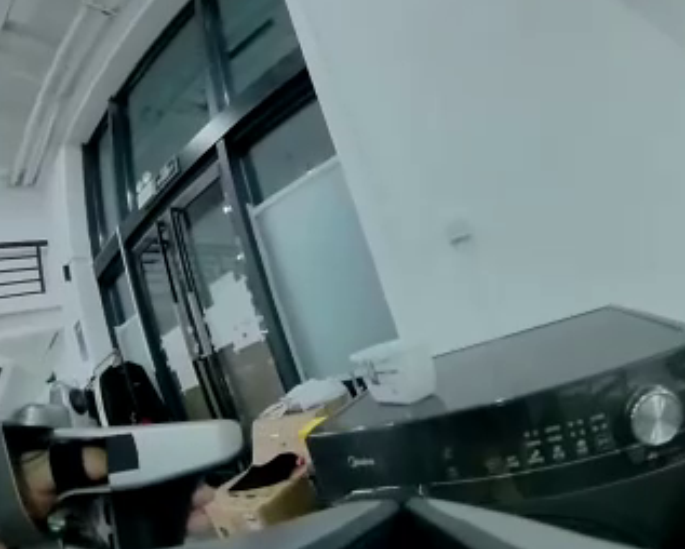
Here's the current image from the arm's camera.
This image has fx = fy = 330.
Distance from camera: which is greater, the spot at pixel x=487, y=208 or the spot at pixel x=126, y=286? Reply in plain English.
Of the spot at pixel x=487, y=208 and the spot at pixel x=126, y=286, the more remote from the camera is the spot at pixel x=126, y=286.
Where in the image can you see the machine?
x=554, y=416
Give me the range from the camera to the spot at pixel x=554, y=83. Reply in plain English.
From the viewpoint of this photo, the spot at pixel x=554, y=83 is 987mm away.
